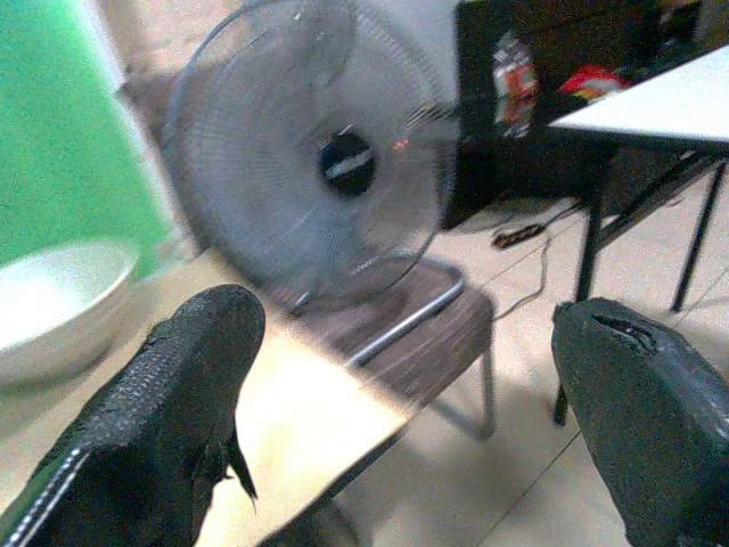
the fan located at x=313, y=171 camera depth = 24in
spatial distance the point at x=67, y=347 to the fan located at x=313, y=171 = 15in
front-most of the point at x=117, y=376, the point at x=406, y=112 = The point at x=117, y=376
